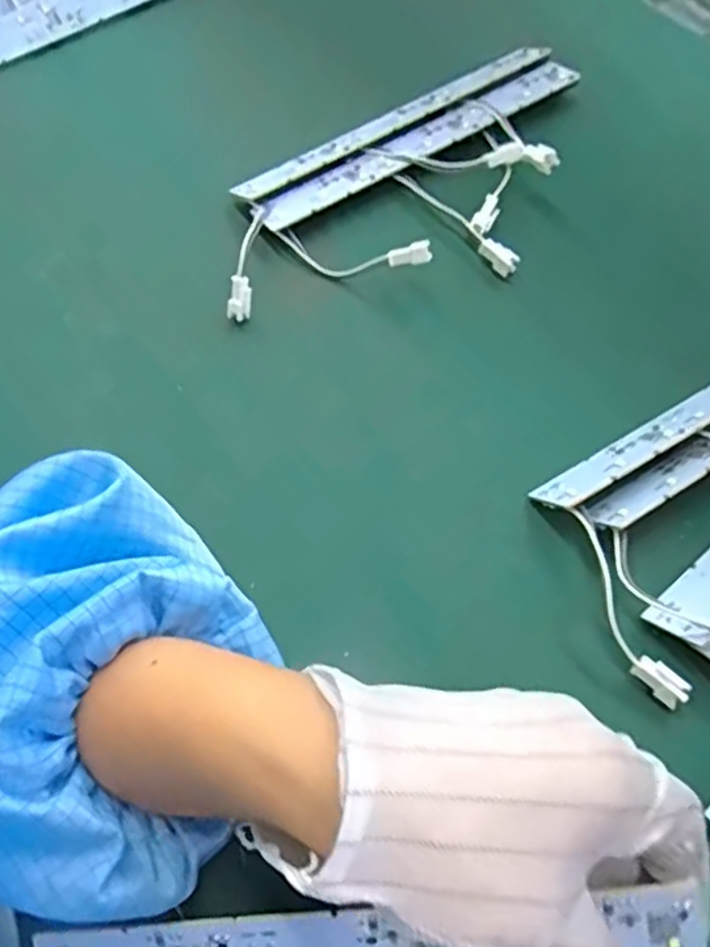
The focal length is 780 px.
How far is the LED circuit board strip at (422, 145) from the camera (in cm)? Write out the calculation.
Edge pixels: (265, 221), (570, 68)
Actual size ≈ 18.0 cm
Size in the image = √((570 − 265)² + (221 − 68)²) = 341 px
Depth = focal length × actual size ÷ size in the image = 780 × 18.0 ÷ 341 = 41.2 cm
